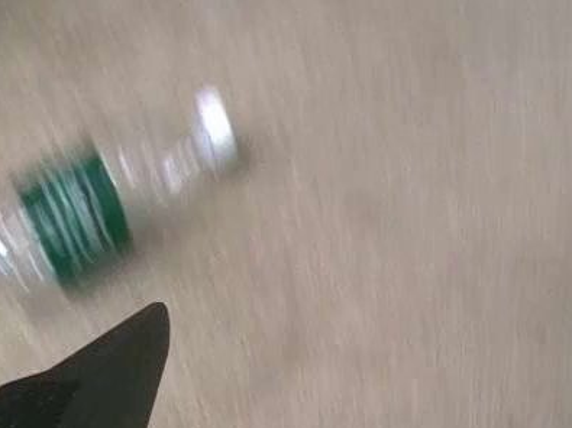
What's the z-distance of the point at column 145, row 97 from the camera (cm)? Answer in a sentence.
Its depth is about 62.1 cm.
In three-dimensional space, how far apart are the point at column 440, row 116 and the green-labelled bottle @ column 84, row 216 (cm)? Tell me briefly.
Approximately 26.5 cm.
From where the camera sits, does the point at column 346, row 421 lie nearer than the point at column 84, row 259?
Yes.
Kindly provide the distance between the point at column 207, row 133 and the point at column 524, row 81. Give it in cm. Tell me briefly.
~25.1 cm
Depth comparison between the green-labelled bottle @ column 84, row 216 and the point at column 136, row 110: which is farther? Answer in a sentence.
That would be the point at column 136, row 110.
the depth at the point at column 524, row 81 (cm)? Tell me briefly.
About 55.6 cm.
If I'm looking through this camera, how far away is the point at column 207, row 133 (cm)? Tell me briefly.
Depth: 53.5 cm.
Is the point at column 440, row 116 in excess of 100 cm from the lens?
No.
